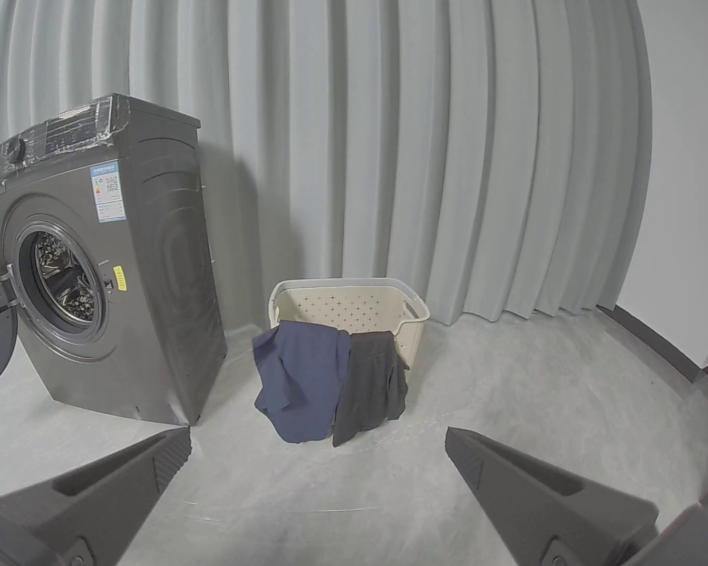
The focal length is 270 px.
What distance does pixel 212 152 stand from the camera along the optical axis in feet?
2.69

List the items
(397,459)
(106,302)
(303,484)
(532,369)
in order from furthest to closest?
(532,369) → (397,459) → (303,484) → (106,302)

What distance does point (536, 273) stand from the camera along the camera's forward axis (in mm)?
1233

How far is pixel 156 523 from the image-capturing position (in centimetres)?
37.3

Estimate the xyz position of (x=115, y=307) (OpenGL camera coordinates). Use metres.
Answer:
(-0.519, -0.051, -0.460)

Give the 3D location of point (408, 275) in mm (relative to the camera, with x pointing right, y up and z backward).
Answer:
(223, 32, -1127)

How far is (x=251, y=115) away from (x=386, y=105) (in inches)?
17.90

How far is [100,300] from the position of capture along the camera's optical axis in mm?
447

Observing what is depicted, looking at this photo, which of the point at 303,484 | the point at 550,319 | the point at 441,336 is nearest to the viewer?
the point at 303,484

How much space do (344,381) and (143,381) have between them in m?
0.51

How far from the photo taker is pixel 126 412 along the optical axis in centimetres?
58.2

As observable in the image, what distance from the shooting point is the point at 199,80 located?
69.4cm

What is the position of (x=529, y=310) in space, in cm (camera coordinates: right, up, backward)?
(91.1, -13.2, -131.1)

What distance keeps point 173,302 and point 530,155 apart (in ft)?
4.42

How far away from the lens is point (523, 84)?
0.88m

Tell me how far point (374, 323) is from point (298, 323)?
14.47 inches

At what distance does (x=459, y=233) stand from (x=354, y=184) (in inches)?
18.60

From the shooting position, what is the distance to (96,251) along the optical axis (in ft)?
1.34

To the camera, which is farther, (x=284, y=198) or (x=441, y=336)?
(x=441, y=336)

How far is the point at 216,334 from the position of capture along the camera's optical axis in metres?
0.85

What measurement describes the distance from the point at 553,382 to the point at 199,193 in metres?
1.41

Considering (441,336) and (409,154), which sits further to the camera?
(441,336)

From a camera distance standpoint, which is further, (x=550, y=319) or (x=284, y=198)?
(x=550, y=319)
